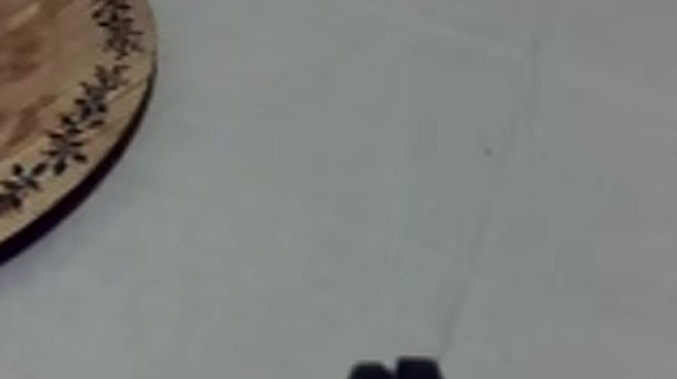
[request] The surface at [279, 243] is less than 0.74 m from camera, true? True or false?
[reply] true
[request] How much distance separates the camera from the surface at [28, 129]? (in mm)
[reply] 351 mm
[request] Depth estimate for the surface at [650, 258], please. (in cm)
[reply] 36.2 cm
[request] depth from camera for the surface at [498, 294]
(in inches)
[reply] 13.2 in
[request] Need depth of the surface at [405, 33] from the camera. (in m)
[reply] 0.454 m
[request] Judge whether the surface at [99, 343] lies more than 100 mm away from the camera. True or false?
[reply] true
